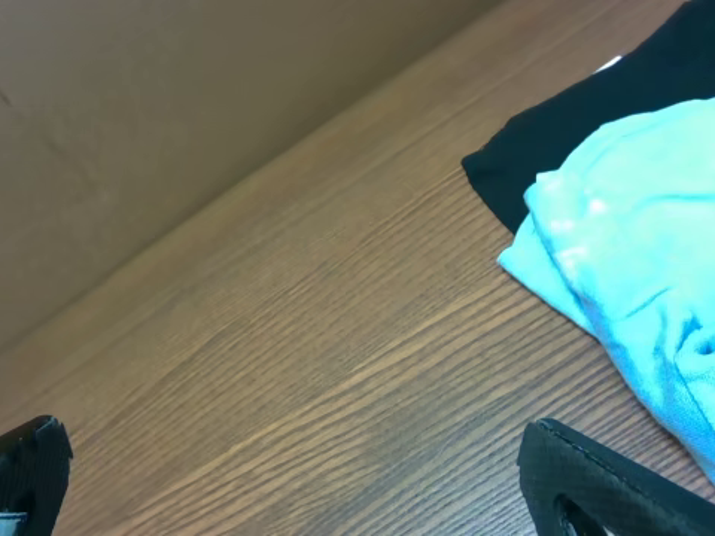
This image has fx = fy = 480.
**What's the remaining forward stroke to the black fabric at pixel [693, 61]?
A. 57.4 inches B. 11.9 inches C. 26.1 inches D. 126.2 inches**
B

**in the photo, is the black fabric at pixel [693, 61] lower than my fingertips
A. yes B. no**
B

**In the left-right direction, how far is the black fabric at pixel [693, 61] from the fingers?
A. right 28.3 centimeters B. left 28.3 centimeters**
A

